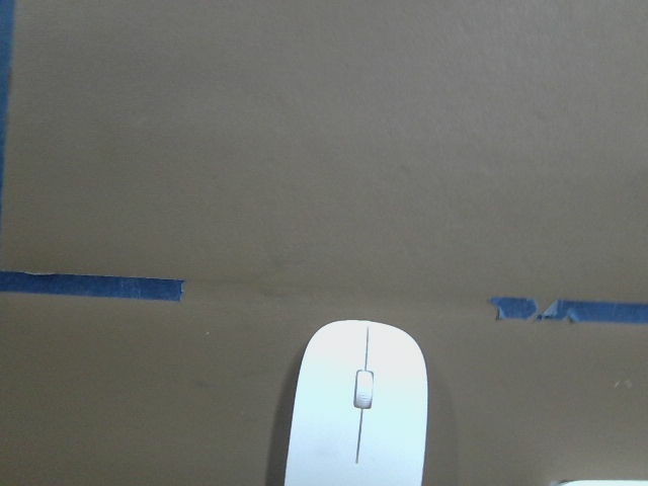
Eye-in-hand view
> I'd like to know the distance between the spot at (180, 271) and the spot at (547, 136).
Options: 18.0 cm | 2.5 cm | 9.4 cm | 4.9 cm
18.0 cm
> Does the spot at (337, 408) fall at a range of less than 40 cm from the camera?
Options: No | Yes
Yes
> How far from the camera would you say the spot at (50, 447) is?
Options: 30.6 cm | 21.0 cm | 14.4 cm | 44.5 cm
21.0 cm
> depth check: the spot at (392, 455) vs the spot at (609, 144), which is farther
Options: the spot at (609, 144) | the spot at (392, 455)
the spot at (609, 144)
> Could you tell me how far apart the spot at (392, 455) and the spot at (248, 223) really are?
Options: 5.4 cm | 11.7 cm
11.7 cm
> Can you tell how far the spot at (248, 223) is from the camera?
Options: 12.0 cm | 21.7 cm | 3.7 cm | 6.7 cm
21.7 cm
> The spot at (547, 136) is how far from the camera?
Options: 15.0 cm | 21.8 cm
21.8 cm
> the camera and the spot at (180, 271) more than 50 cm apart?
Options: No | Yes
No
